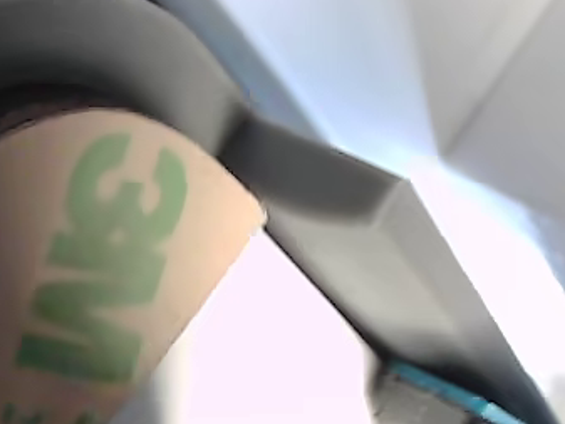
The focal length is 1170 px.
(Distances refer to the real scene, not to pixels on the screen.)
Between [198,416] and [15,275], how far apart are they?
0.038 meters

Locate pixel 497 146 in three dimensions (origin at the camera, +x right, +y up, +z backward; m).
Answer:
(0.063, 0.020, -0.336)

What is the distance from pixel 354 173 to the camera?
120mm

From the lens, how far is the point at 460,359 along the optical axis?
0.145 metres

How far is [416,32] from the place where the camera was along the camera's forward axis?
308mm

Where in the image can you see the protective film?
(51, 364)

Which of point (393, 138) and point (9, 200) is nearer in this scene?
point (9, 200)

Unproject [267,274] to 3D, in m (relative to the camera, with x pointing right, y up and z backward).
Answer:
(-0.002, -0.007, -0.132)

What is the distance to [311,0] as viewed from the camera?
0.898 feet

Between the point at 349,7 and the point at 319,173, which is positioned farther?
the point at 349,7

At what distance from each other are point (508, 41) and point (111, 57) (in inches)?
9.91

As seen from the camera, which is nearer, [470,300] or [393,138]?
[470,300]

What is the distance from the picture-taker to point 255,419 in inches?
5.56

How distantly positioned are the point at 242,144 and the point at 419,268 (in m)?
0.023

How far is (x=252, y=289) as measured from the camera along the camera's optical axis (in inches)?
5.17

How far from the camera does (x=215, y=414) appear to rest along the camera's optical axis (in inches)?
5.31

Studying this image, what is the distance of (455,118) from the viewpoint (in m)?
0.337
